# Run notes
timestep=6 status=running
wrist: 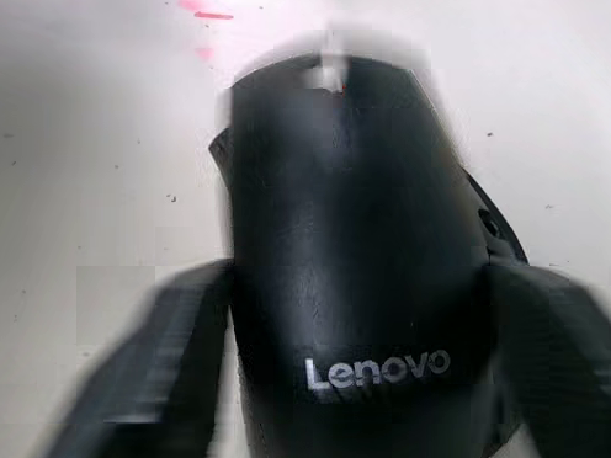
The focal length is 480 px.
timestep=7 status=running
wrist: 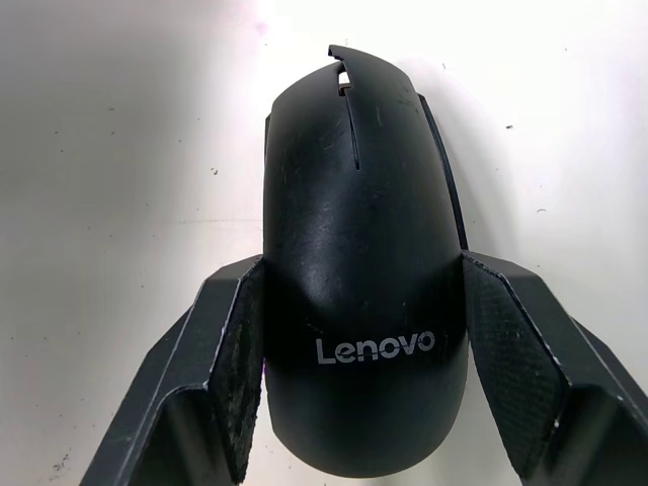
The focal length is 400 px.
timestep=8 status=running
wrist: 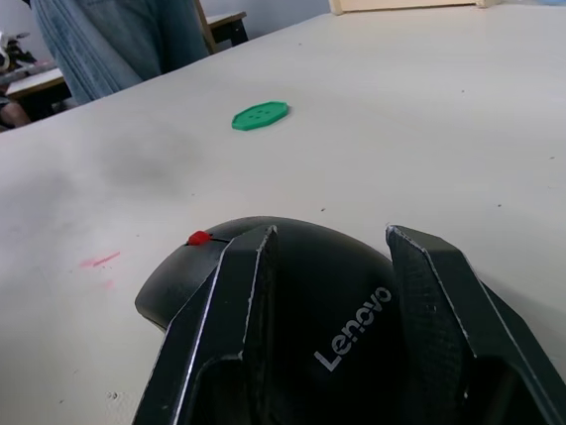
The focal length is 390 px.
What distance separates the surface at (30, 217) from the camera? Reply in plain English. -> The surface at (30, 217) sits about 31.4 cm away.
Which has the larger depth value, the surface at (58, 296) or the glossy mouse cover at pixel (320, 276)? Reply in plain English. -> The surface at (58, 296) is the farther one.
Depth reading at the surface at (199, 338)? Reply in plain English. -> Roughly 6.2 cm.
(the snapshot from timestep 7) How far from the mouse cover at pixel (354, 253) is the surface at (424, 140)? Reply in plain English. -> Roughly 4.2 cm.
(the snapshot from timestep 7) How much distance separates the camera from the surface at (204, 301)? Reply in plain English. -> Approximately 6.8 cm.
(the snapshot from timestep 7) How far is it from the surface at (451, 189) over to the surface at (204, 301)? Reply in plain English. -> About 8.6 cm.
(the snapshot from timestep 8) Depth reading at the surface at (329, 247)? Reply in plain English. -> It's 11.6 cm away.
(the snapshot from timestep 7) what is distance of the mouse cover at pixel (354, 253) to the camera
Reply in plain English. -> Somewhere near 8.5 cm.
